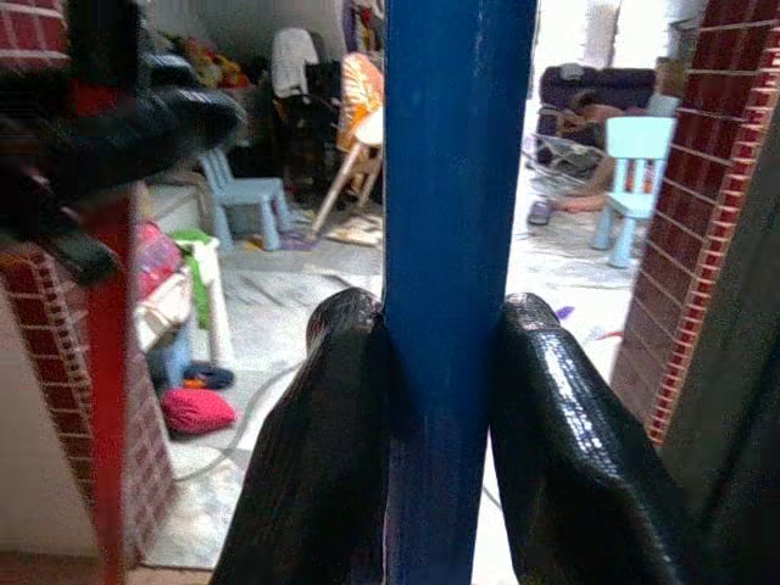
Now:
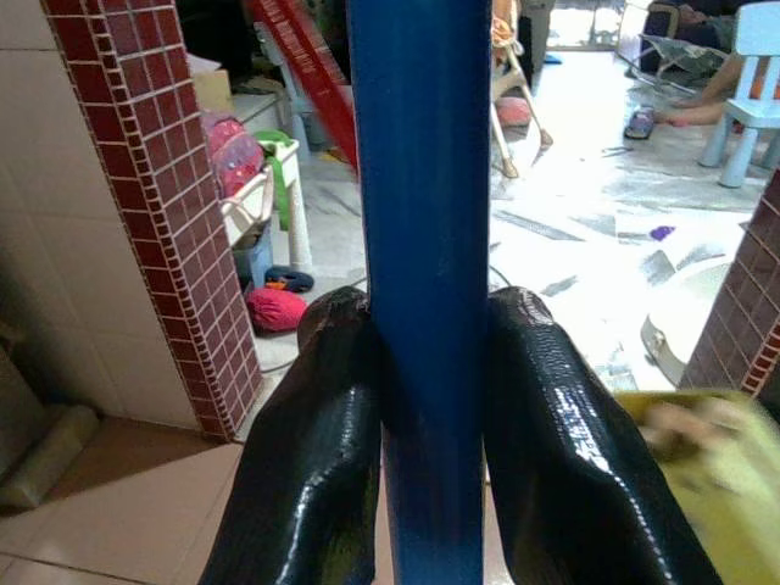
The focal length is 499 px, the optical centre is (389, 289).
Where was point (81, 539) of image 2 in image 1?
out of view
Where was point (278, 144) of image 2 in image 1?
[196, 243]
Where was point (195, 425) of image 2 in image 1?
[99, 552]
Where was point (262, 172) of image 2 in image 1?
[179, 272]
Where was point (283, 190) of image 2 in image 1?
[201, 289]
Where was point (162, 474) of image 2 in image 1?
out of view
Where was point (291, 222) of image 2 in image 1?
[210, 320]
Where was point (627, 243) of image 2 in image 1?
hidden
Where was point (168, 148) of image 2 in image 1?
hidden
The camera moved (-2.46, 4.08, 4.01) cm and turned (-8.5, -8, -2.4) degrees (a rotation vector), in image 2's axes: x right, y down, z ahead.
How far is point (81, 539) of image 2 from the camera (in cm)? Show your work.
In image 1: out of view, so can't triangulate
Depth by eye ≈ 87.4 cm
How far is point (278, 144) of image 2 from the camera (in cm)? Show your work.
In image 1: (196, 243)
Lens distortion: small
Corrected for the turn = (196, 243) rotated by (8.5, 8, 2.4) degrees = (272, 164)
Disparity in y = 164 − 144 = 20 px
Pixels from centre = 164 − 289 = -125 px
Depth = (focal length × move down − pixels from centre × move ahead) ÷ disparity = (499 × 4.08 − (-125) × 4.01) ÷ 20 = (2035.92 − (-501.25)) ÷ 20 = 2537.17 ÷ 20 = 126.9 cm
